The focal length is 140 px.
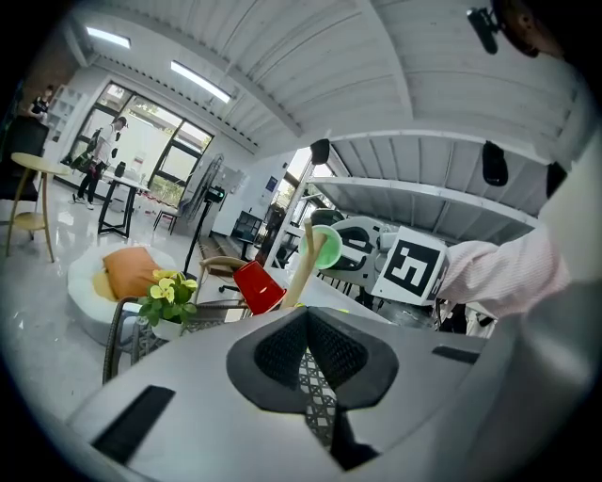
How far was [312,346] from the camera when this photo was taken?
96mm

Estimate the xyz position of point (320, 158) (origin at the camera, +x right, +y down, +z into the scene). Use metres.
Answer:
(0.126, -0.632, 1.026)

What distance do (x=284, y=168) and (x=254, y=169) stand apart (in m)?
1.074

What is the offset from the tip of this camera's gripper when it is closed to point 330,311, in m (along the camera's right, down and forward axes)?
(0.011, 0.000, -0.013)

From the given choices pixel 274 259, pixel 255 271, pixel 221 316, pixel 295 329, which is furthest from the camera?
pixel 274 259

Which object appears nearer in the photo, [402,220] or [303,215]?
[402,220]

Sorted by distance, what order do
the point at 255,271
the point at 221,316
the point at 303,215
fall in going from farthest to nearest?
the point at 303,215, the point at 221,316, the point at 255,271

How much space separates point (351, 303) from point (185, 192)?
163.20 inches

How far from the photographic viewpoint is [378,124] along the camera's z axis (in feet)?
4.570

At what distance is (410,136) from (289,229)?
1.042m

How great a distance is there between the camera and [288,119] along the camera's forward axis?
2058mm

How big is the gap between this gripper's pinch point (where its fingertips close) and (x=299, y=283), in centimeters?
9.2

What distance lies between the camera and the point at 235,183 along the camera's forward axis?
11.146 ft

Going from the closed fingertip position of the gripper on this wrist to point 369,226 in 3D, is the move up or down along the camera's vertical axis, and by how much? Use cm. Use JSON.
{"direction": "up", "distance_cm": 7.3}

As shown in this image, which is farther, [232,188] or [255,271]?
[232,188]

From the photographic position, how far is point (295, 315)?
0.091 meters

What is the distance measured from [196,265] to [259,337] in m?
2.449

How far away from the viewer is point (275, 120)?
2.261 m

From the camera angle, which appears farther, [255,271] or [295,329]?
[255,271]

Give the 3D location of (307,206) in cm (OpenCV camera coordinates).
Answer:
(12.5, -137.6, 595.4)

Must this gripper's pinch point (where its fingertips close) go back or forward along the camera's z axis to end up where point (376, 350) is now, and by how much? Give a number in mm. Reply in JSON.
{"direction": "back", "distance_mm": 58}

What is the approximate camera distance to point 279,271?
3.650 feet

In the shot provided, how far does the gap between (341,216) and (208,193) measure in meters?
1.268

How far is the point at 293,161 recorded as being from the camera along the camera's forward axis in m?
4.550

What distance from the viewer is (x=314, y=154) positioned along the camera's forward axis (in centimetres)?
103.2

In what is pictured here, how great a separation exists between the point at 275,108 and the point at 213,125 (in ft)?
6.738

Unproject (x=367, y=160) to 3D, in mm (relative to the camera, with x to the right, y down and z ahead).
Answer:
(571, -710, 1128)
